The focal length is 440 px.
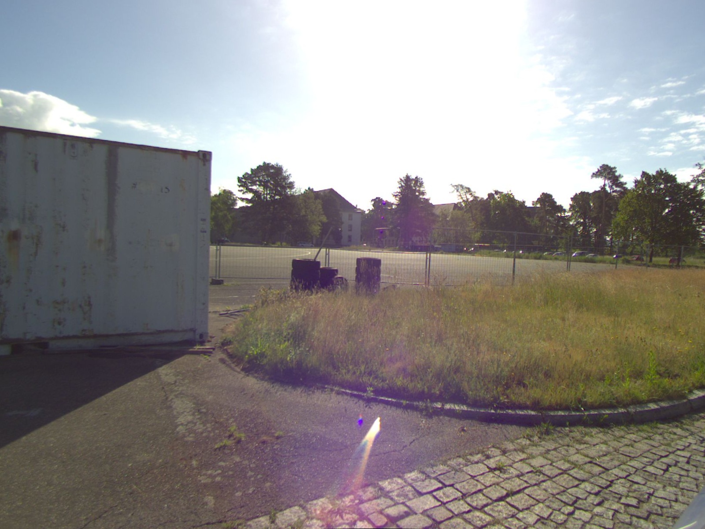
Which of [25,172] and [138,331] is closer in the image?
[25,172]

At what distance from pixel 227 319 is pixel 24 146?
3862 mm

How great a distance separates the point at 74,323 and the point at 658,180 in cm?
6196

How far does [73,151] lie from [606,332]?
24.6ft

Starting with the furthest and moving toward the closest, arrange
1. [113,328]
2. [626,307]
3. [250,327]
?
[626,307] → [250,327] → [113,328]

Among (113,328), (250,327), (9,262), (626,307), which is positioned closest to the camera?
(9,262)

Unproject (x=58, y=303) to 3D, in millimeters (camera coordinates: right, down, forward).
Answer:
(-3561, 461, 5526)

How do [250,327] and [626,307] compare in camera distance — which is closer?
[250,327]

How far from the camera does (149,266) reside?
598 cm

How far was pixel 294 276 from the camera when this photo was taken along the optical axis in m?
9.25

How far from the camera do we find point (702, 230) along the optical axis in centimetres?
4624

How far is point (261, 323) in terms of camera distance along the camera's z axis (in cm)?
624

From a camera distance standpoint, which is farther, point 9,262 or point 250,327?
point 250,327

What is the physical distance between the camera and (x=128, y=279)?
19.3ft

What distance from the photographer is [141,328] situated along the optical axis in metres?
5.96

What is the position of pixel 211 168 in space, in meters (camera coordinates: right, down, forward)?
(-1.96, -1.30, 6.23)

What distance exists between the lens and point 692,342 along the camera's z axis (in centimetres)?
607

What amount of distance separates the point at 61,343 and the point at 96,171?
209cm

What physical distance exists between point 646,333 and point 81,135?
8.21 metres

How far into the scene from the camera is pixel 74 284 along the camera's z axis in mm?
5638

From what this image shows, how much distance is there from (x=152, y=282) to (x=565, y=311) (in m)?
7.19

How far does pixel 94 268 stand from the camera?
5.72 meters

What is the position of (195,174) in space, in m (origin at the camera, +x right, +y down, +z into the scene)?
(-2.17, -1.21, 6.19)
